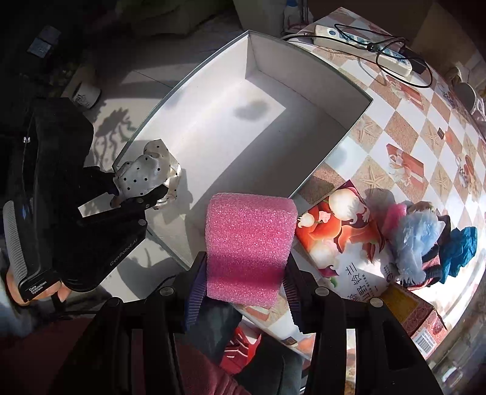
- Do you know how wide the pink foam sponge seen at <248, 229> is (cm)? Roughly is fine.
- 5 centimeters.
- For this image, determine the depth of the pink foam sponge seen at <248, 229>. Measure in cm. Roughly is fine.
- 10 centimeters.
